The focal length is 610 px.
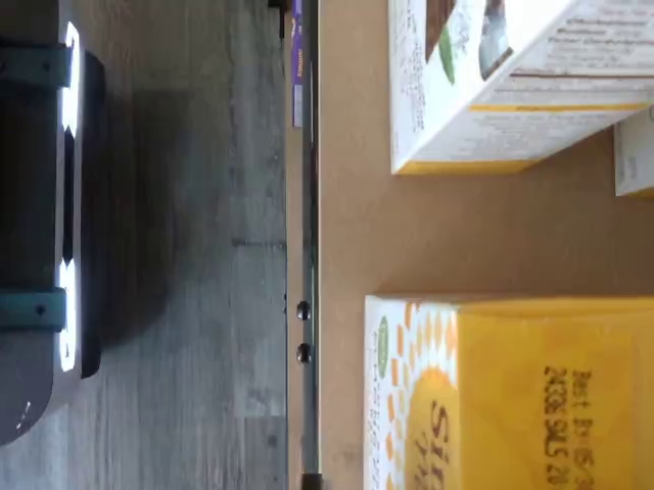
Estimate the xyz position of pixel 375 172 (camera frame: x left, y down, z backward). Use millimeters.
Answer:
(-16, -34, -250)

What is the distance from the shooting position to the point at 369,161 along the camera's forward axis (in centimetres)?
25.0

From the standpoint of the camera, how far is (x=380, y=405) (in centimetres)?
19.2

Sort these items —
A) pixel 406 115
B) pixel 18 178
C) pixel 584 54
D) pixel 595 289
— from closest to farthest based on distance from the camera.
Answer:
pixel 584 54
pixel 406 115
pixel 595 289
pixel 18 178

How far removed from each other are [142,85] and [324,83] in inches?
31.44

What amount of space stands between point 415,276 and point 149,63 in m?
0.846

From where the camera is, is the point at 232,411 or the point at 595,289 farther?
the point at 232,411

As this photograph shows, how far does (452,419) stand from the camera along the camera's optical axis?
117 millimetres

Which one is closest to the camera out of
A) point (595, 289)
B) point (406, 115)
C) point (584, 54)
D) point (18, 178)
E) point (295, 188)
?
point (584, 54)

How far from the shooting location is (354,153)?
25.0 centimetres

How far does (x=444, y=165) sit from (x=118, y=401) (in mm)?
833

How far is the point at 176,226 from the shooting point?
95.8 centimetres

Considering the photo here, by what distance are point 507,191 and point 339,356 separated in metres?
0.096

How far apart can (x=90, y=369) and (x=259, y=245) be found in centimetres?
30.2

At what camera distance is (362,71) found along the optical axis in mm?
252

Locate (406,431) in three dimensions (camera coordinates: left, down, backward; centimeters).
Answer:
(-1.7, 4.3, -15.3)

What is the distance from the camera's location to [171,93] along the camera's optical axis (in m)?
0.969

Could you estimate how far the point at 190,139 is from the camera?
968mm

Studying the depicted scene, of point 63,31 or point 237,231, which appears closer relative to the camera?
point 63,31

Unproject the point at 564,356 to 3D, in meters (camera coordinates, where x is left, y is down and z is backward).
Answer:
(-0.042, 0.018, -0.113)

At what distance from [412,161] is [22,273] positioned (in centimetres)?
51.4

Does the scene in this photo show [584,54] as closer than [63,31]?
Yes

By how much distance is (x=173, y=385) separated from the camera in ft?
3.095
